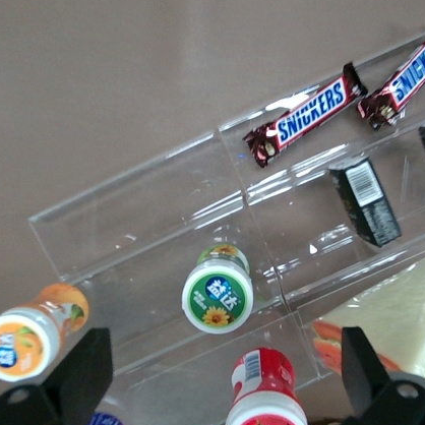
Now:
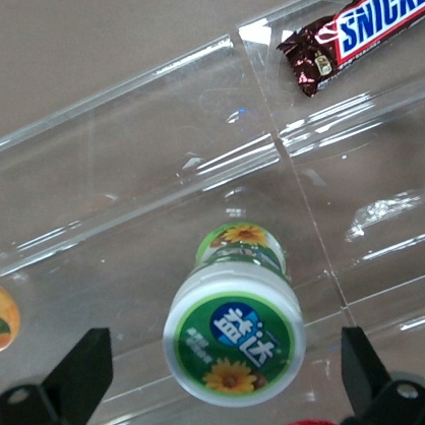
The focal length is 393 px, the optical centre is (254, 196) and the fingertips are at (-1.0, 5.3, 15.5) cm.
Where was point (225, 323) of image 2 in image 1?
[212, 288]
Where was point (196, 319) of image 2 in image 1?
[198, 286]
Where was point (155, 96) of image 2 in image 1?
[167, 169]
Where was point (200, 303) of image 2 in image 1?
[200, 278]
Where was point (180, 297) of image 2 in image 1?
[189, 277]
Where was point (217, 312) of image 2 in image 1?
[208, 282]
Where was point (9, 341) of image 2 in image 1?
[84, 321]
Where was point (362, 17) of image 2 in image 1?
[290, 122]
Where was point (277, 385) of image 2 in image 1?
[239, 321]
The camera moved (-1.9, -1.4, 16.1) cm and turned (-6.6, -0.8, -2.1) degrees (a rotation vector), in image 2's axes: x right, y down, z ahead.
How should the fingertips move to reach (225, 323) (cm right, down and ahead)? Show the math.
Same point in image 1: (212, 288)
Lens distortion: small
Without the rotation = (212, 288) rotated by (6.6, 0.8, 2.1) degrees = (216, 240)
Disparity in y = 240 - 323 = -83 px
Pixels from centre = 240 - 196 = 44 px
Depth = (focal length * move down - pixels from centre * move ahead) / disparity = (393 * (-1.4) - 44 * 16.1) / (-83) = (-550.2 - 708.4) / (-83) = -1258.6 / (-83) = 15.2 cm
Right of the camera = (x - centre x) * depth / focal length = (225 - 254) * 15.2 / 393 = -1.1 cm
Down from the camera = (y - centre y) * depth / focal length = (323 - 196) * 15.2 / 393 = 4.9 cm
Offset = (right, down, depth) - fingertips = (-1.1, 4.9, 15.2) - (-1.0, 5.3, 15.5) = (-0.1, -0.4, -0.3) cm
Between the fingers? yes
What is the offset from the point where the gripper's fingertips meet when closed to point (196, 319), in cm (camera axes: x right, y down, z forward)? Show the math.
Same point in image 1: (198, 286)
Lens distortion: small
Without the rotation = (198, 286) rotated by (6.6, 0.8, 2.1) degrees = (202, 237)
Disparity in y = 237 - 319 = -82 px
Pixels from centre = 237 - 196 = 41 px
Depth = (focal length * move down - pixels from centre * move ahead) / disparity = (393 * (-1.4) - 41 * 16.1) / (-82) = (-550.2 - 660.1) / (-82) = -1210.3 / (-82) = 14.8 cm
Right of the camera = (x - centre x) * depth / focal length = (196 - 254) * 14.8 / 393 = -2.2 cm
Down from the camera = (y - centre y) * depth / focal length = (319 - 196) * 14.8 / 393 = 4.6 cm
Offset = (right, down, depth) - fingertips = (-2.2, 4.6, 14.8) - (-1.0, 5.3, 15.5) = (-1.2, -0.7, -0.7) cm
Between the fingers? yes
